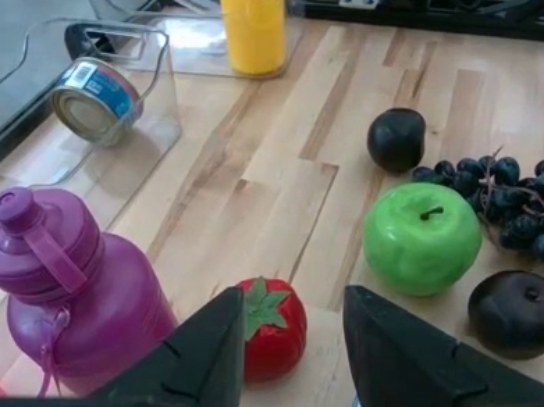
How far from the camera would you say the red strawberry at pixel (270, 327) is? It's roughly 271 millimeters from the lens.
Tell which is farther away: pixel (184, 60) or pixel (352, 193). The more distant is pixel (184, 60).
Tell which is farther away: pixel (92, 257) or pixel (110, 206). Pixel (110, 206) is the more distant one.
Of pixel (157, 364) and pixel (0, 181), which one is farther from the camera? Pixel (0, 181) is the farther one.
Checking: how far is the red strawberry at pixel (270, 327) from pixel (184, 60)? Close to 440 millimeters.
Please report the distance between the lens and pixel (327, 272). Roughly 366 millimeters.
